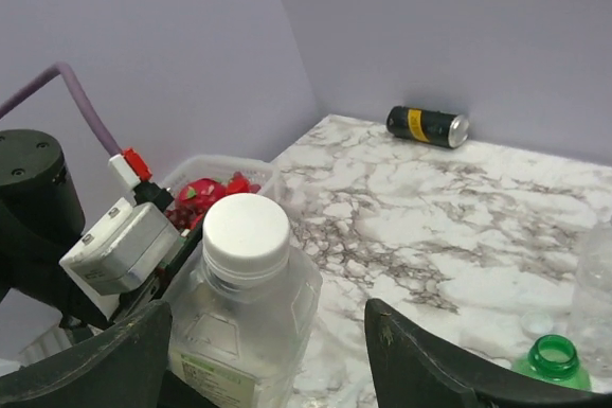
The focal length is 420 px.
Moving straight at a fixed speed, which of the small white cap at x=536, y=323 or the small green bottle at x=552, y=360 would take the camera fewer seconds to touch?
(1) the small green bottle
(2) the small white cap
1

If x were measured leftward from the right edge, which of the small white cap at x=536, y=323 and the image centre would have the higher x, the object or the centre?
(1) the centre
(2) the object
1

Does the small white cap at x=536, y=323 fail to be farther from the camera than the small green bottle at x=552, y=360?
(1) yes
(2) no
2

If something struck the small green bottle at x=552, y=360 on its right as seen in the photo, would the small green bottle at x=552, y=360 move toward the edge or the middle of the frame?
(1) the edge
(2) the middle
2

